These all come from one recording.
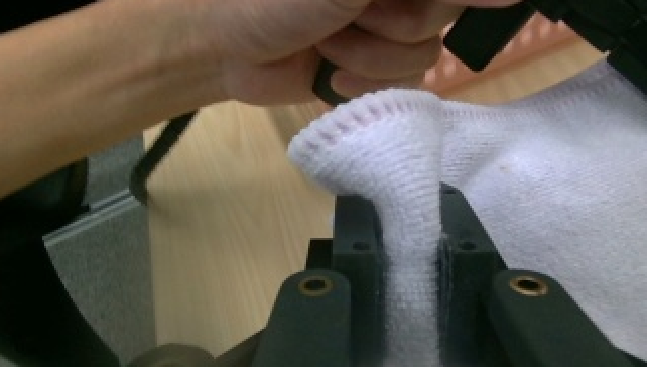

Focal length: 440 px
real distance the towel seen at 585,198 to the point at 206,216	0.222 m
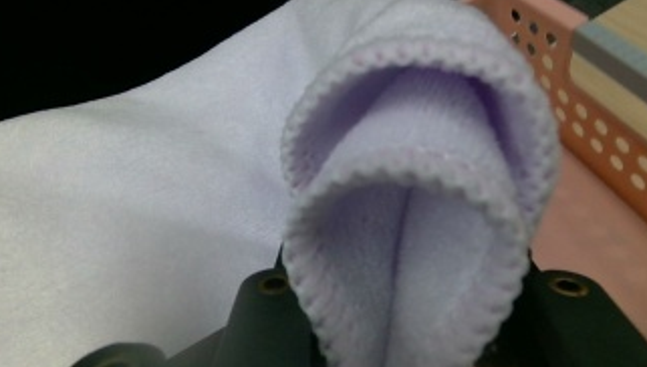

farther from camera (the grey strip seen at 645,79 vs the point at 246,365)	The grey strip seen at 645,79
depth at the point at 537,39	0.240 m
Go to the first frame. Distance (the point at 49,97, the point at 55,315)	0.264 m
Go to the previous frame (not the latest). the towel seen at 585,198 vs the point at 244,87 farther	The point at 244,87
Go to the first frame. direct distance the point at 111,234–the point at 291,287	1.384 m
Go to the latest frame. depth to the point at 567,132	0.252 m
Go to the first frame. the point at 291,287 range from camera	0.071 m
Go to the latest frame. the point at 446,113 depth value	0.062 m
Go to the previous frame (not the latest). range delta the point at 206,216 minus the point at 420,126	0.190 m
